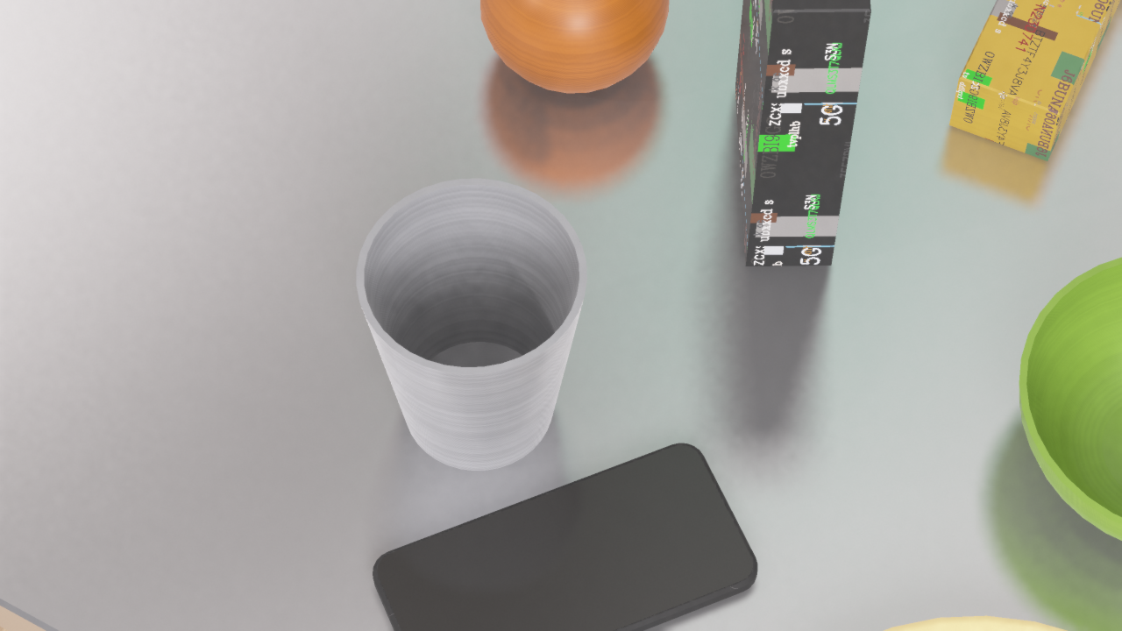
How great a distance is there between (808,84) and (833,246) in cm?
12.0

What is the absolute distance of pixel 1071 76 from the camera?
119.3 centimetres

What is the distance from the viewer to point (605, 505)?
111.7 centimetres

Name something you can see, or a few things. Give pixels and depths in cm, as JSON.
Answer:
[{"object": "phone", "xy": [578, 556], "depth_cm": 110.5}]

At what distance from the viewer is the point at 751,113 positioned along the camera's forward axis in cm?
114.1

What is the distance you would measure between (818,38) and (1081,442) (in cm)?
21.6

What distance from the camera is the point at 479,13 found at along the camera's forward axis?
125.7cm

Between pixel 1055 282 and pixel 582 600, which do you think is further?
pixel 1055 282

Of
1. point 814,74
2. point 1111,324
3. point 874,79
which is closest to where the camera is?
point 814,74

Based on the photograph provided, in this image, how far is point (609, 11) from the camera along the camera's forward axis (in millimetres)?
1176

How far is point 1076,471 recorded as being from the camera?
3.689 feet

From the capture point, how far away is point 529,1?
1.177 meters

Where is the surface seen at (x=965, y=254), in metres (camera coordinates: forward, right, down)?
(1.189, 0.175, -0.026)

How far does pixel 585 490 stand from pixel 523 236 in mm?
108

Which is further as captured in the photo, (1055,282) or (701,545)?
(1055,282)

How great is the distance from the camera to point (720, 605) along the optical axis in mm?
1103

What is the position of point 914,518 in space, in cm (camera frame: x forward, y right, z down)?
(112.3, 14.5, 8.3)

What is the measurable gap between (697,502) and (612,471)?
0.122 ft
